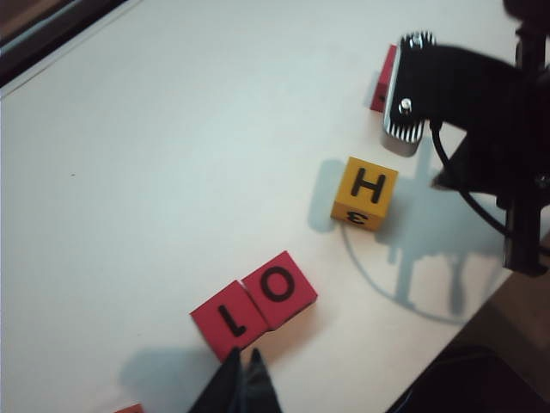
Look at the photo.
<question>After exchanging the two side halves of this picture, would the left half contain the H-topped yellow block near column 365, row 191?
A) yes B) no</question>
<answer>A</answer>
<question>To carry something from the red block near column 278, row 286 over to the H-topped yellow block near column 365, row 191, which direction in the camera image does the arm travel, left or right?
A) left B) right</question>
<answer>B</answer>
